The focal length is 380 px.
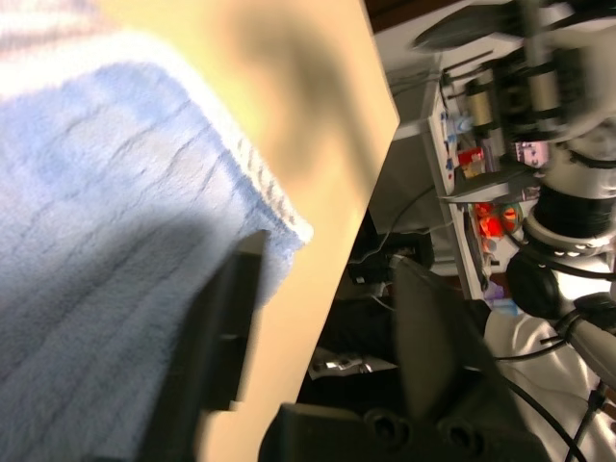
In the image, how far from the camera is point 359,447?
57 mm

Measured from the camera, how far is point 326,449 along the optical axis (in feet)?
0.182
